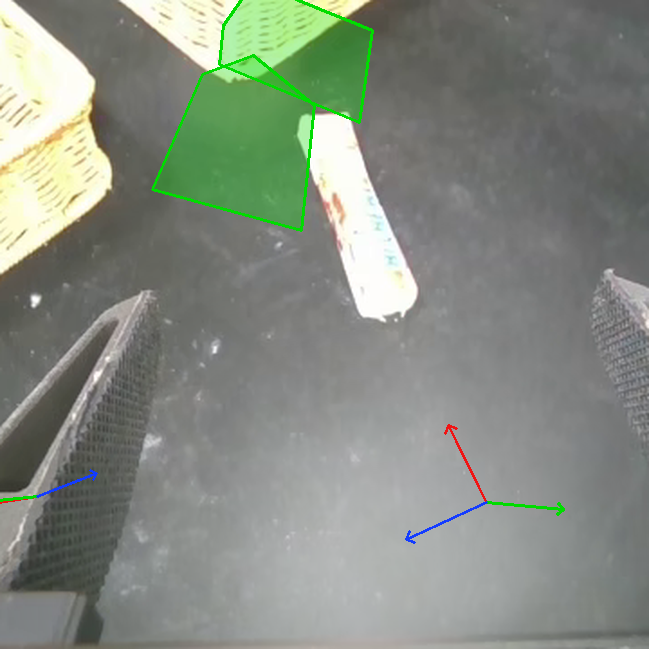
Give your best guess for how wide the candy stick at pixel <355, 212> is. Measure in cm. 2.9cm
